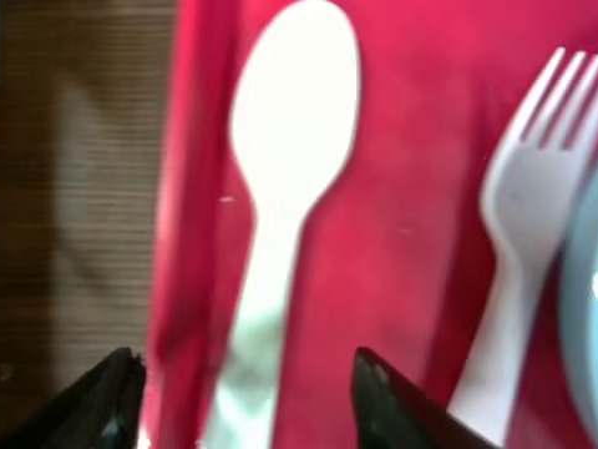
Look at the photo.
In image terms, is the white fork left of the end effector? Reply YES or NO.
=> NO.
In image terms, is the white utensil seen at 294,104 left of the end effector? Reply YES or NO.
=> NO.
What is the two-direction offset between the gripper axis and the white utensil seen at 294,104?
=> 1.4 centimetres right, 5.3 centimetres up.
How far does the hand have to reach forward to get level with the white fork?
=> Approximately 4.0 centimetres.
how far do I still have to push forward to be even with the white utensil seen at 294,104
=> Approximately 4.8 centimetres.
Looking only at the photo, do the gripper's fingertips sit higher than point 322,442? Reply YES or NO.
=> YES.
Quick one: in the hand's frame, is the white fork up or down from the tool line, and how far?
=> 3.3 centimetres up.
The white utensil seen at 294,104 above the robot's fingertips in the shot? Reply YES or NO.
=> YES.
